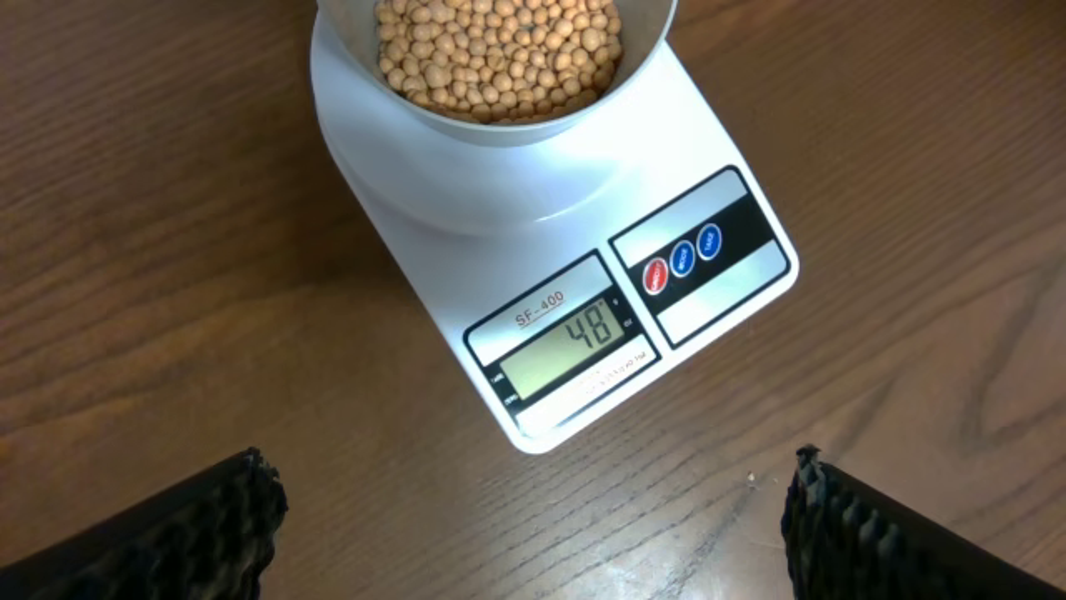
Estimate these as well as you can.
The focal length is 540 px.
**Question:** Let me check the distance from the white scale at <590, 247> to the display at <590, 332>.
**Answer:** About 3.6 centimetres

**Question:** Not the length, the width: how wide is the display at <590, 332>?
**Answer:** About 1.8 centimetres

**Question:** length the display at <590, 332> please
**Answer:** About 5.1 centimetres

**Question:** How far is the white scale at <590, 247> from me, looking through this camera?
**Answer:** About 22.8 centimetres

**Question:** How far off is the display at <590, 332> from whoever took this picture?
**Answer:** About 22.8 centimetres

